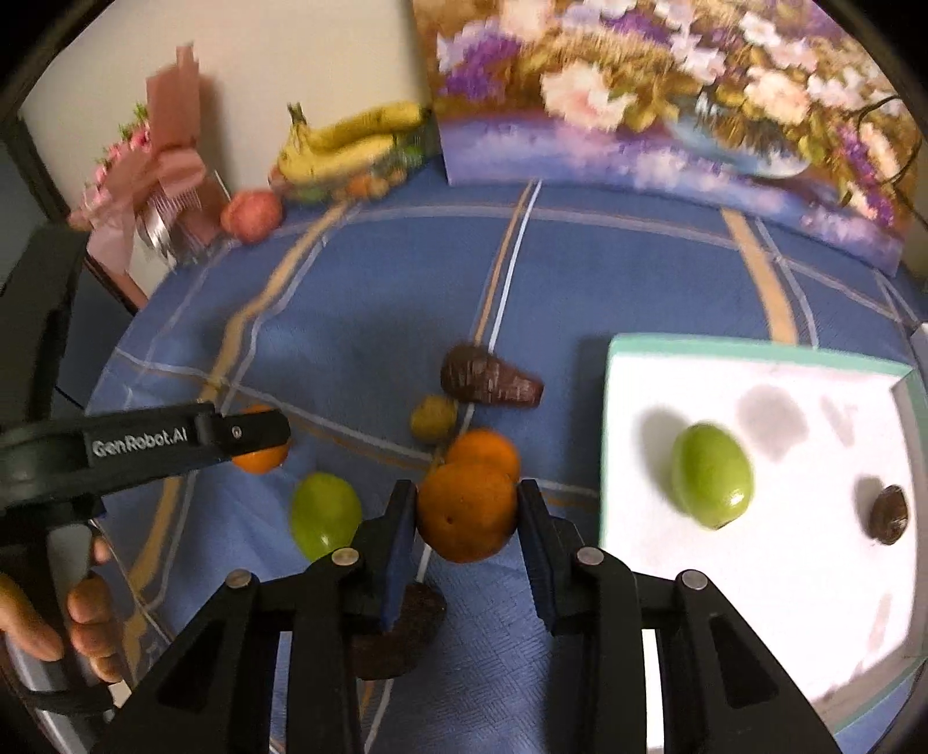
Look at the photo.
Q: A rope from the camera is just long enough to reach the green fruit at (710, 470). Would it reach the small dark brown fruit at (475, 375) too?
A: no
Q: If you stood beside the camera facing the same way as the lens, which side is the green fruit at (710, 470) on, right or left?
A: right
Q: A vertical line sweeps across the photo from right to left. Which does it reach last, the small dark brown fruit at (475, 375) or the green fruit at (710, 470)?
A: the small dark brown fruit
